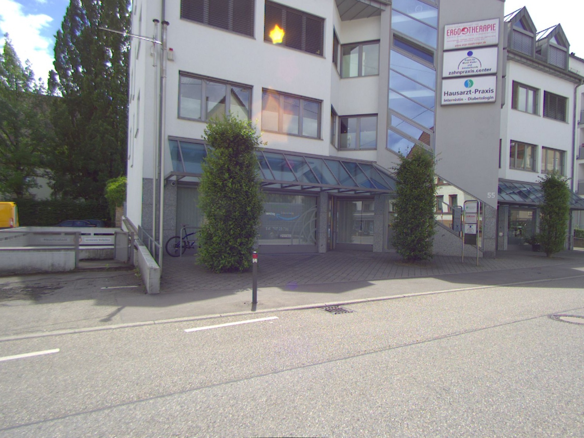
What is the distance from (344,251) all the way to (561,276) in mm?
7001

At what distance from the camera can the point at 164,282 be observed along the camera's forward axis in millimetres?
7383

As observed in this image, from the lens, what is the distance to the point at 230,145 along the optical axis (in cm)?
928

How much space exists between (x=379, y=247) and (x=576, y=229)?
2203 cm

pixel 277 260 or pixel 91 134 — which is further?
pixel 91 134

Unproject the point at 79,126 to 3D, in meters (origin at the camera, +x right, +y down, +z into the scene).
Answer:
(-21.18, -8.81, 35.69)

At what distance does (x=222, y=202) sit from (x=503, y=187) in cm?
2092

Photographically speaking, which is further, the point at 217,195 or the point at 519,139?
the point at 519,139

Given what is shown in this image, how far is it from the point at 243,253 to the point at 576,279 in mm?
9467

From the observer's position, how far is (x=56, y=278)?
301 inches

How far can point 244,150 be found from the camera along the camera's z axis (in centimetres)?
953

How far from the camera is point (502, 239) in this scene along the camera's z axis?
20.2m

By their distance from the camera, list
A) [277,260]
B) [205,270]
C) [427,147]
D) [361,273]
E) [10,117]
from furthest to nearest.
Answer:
1. [10,117]
2. [427,147]
3. [277,260]
4. [361,273]
5. [205,270]

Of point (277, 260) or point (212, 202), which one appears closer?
point (212, 202)

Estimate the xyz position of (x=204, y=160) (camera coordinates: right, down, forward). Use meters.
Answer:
(-2.26, -1.47, 9.30)

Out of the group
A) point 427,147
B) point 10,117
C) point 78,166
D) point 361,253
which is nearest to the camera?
point 427,147

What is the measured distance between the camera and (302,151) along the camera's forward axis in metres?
14.3

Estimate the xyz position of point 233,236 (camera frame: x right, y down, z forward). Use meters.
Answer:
(-1.50, 0.43, 9.12)

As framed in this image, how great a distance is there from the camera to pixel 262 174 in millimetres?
11867

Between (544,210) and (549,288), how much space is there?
10185 millimetres

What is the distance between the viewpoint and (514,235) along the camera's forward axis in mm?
22399

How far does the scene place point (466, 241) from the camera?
14766 millimetres

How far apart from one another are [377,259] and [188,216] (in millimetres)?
6789
